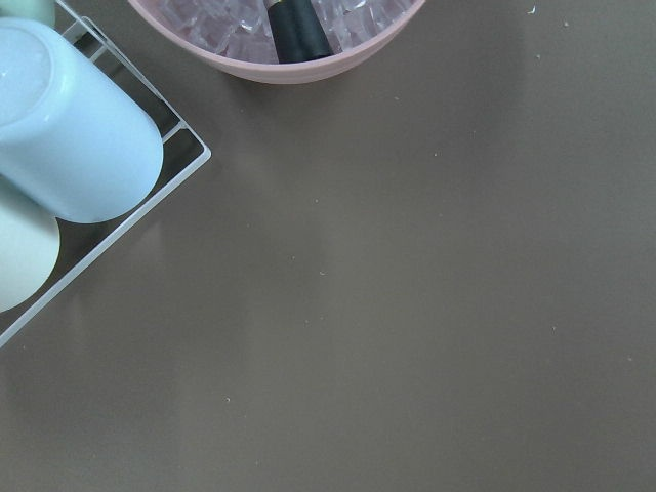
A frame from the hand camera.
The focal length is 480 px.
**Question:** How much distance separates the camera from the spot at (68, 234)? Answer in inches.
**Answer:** around 13.3 in

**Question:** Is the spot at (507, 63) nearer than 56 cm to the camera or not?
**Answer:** yes

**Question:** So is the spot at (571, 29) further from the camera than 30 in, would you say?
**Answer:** no

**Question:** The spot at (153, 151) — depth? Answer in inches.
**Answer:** around 10.0 in

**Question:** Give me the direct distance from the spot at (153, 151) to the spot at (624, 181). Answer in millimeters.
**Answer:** around 320 mm

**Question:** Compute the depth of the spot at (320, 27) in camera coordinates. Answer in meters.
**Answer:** around 0.263 m

